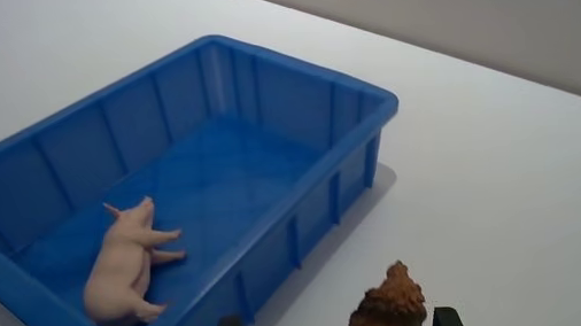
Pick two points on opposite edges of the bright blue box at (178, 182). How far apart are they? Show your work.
Actual size: about 17.7 cm
Edge pixels: (83, 100), (286, 277)
Size in the image = sqrt((286 - 83)^2 + (277 - 100)^2) = 269 px
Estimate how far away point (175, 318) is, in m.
0.187
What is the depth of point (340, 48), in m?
0.514
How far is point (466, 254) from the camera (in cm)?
30.6
